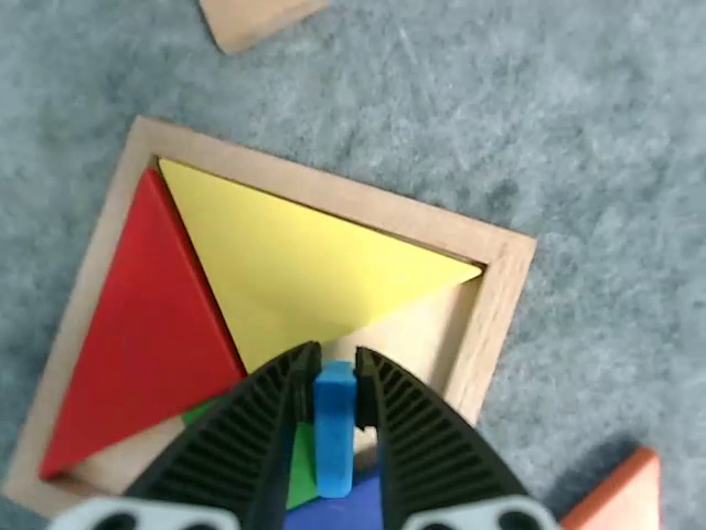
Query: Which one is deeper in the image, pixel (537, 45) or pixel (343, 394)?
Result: Pixel (537, 45) is more distant.
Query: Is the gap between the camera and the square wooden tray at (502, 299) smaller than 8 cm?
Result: Nope.
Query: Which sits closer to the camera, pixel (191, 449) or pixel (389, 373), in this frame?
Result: Should be pixel (191, 449).
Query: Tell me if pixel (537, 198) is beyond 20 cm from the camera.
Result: Nope.
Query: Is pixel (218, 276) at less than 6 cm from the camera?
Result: Nope.
